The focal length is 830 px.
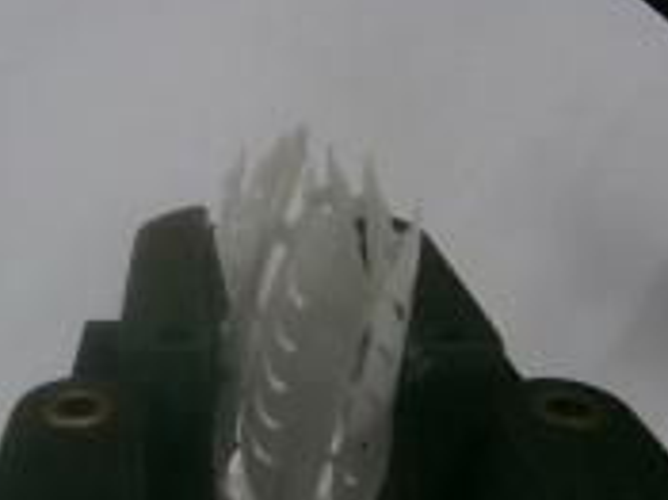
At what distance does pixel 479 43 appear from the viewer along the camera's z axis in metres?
0.512

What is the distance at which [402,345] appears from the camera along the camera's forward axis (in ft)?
0.283

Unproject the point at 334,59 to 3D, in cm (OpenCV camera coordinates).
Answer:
(-0.2, -10.6, 46.6)

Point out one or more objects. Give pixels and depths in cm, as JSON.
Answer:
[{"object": "shuttlecock", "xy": [295, 402], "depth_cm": 8.7}]

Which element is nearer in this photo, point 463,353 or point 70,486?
point 70,486

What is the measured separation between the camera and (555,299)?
1.492 ft

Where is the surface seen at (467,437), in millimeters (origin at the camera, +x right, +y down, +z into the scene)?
(12, 18, 81)

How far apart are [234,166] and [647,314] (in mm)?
235

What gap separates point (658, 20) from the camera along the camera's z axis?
58.2 centimetres

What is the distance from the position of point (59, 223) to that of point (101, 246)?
0.86 inches

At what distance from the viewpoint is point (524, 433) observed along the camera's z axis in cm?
7.3

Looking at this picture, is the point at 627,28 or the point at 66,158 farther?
the point at 627,28

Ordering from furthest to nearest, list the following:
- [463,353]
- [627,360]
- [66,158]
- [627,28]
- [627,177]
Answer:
[627,28] → [627,177] → [627,360] → [66,158] → [463,353]

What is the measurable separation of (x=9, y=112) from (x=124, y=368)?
33.5cm

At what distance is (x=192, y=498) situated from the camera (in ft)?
0.265

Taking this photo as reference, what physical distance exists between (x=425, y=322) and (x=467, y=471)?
15 mm

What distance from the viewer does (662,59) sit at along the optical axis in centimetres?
56.5

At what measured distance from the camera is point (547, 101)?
20.23 inches
